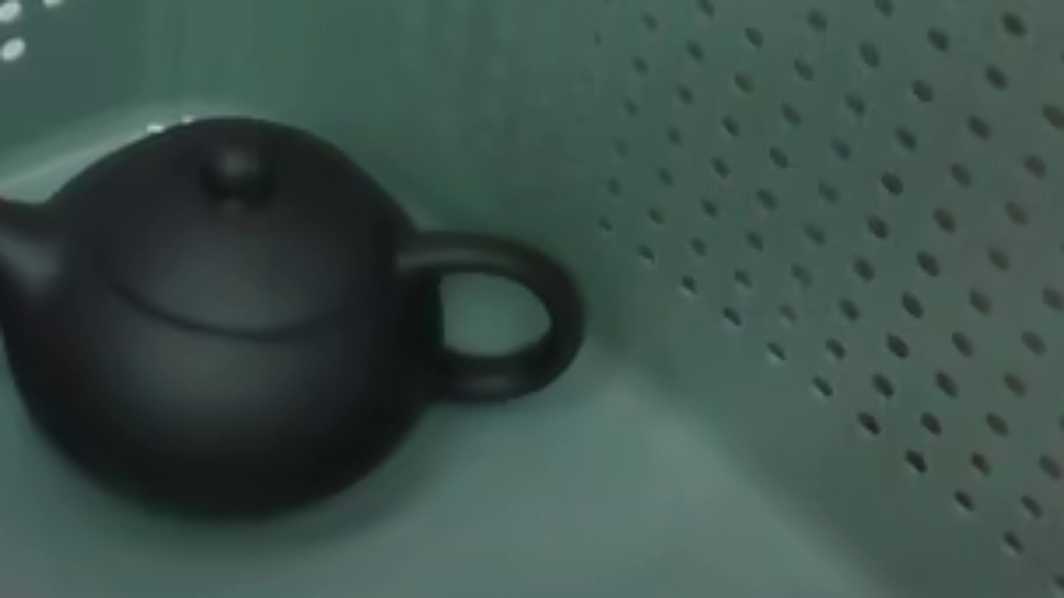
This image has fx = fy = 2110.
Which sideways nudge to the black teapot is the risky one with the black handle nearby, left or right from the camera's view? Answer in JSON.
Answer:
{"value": "right"}
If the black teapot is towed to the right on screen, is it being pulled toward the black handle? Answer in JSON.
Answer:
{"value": "yes"}
